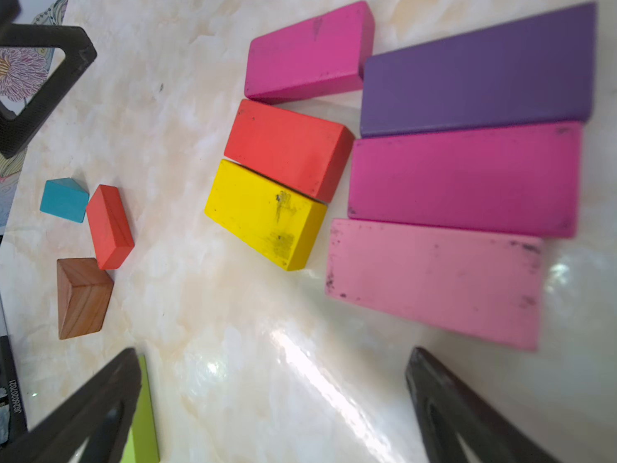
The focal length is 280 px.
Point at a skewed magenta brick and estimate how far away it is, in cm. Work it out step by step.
Position in the image: (308, 59)
Edge pixels: (247, 65), (372, 43)
Apparent size = √((372 - 247)² + (65 - 43)²) = 127 px
True size ≈ 6.1 cm
Depth = focal length · true size / apparent size = 280 · 6.1 / 127 = 13.4 cm
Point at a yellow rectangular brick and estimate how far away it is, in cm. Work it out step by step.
Position in the image: (275, 218)
Edge pixels: (248, 244), (277, 183)
Apparent size = √((277 - 248)² + (244 - 183)²) = 68 px
True size ≈ 3.0 cm
Depth = focal length · true size / apparent size = 280 · 3.0 / 68 = 12.4 cm
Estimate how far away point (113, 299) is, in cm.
22.6
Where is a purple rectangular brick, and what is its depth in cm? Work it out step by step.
Position in the image: (513, 72)
Edge pixels: (475, 30), (482, 127)
Apparent size = √((482 - 475)² + (127 - 30)²) = 97 px
True size ≈ 2.9 cm
Depth = focal length · true size / apparent size = 280 · 2.9 / 97 = 8.4 cm
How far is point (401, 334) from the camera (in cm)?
10.3
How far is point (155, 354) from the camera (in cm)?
18.7
